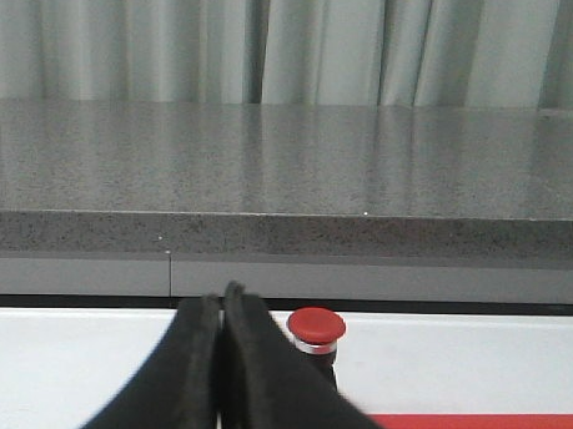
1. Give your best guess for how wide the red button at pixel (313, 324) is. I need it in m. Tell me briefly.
The true width of the red button at pixel (313, 324) is 0.037m.
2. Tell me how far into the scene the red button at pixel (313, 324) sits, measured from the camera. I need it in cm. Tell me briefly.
The red button at pixel (313, 324) is at a depth of 40.2cm.
